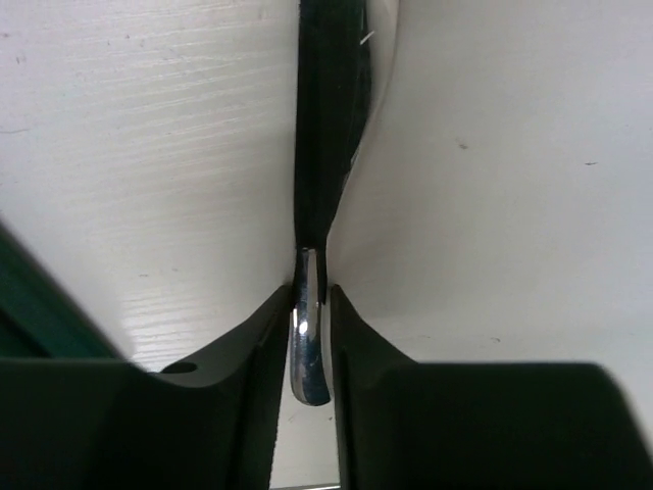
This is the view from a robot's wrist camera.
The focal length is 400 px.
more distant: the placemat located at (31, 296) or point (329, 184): The placemat located at (31, 296).
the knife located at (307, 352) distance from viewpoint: 0.164 m.
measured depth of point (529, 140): 0.113 m.
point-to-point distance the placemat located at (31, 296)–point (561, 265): 0.191 m.
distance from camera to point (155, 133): 0.105 m.
